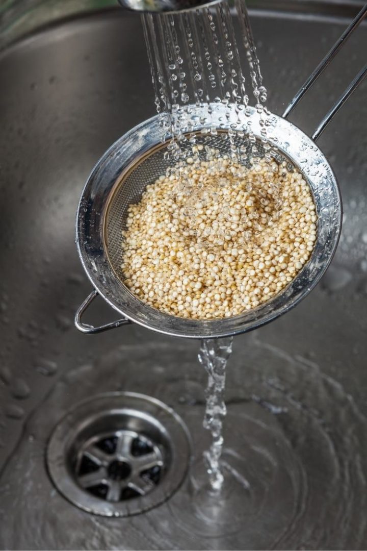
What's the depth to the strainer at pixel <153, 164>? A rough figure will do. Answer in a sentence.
From the viewpoint of this photo, the strainer at pixel <153, 164> is 427 mm away.
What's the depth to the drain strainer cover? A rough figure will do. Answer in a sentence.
From the viewpoint of this photo, the drain strainer cover is 450 mm away.
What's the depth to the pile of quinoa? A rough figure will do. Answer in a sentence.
From the viewpoint of this photo, the pile of quinoa is 404 mm away.
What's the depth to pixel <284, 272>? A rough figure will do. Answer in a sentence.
From the viewpoint of this photo, pixel <284, 272> is 391 mm away.
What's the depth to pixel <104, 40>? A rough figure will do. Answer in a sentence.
From the viewpoint of this photo, pixel <104, 40> is 486 mm away.
